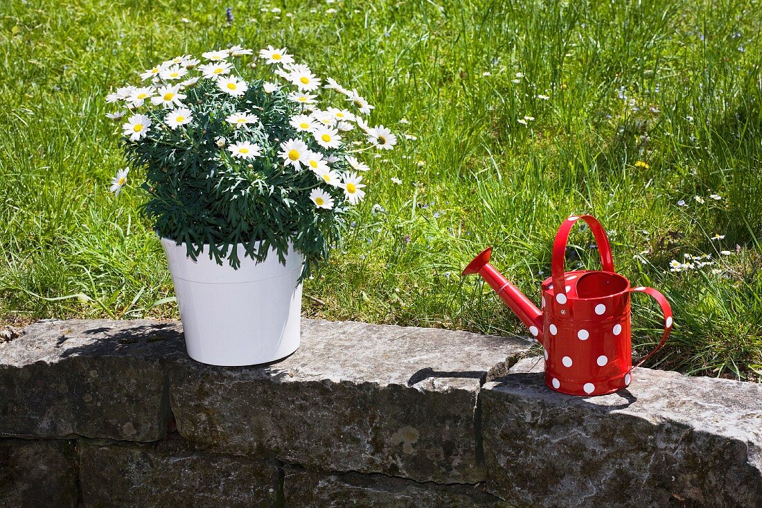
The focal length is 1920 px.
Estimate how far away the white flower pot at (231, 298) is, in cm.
264.0
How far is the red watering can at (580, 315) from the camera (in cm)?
254.2
